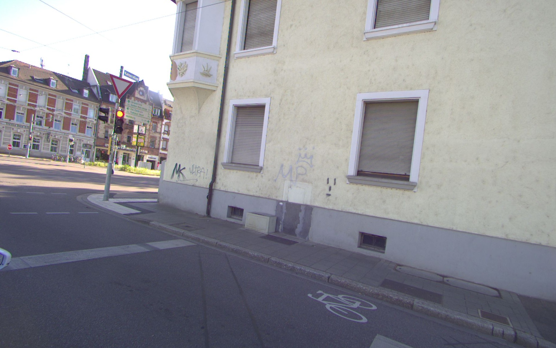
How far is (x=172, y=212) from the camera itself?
915 cm

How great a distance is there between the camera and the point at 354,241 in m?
6.60

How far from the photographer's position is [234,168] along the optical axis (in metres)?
8.60

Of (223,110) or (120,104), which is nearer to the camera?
(223,110)

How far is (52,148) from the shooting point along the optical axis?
172 feet

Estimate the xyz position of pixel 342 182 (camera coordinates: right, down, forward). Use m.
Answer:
(1.54, 0.01, 6.92)

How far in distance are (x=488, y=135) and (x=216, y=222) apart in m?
6.73

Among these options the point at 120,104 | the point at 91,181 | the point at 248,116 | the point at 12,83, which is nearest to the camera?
the point at 248,116

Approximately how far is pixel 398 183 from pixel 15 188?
12742 millimetres

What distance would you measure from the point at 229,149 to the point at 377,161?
14.6ft

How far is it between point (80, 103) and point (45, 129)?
7234 mm

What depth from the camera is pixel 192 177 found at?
379 inches

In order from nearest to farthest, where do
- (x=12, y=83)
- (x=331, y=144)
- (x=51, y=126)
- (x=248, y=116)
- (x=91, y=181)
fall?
(x=331, y=144)
(x=248, y=116)
(x=91, y=181)
(x=12, y=83)
(x=51, y=126)

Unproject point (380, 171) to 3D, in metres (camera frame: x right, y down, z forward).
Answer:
(2.35, -0.23, 6.62)

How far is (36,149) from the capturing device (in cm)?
4751

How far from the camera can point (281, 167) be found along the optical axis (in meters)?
7.85

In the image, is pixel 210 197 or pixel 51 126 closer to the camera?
pixel 210 197

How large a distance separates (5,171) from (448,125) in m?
20.8

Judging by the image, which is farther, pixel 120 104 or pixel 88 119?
pixel 120 104

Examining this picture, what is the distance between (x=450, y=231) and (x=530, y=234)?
1223 millimetres

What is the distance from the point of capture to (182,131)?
394 inches

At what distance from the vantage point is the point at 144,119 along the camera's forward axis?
10941mm

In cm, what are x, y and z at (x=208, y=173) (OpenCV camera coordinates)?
(-228, -27, 925)
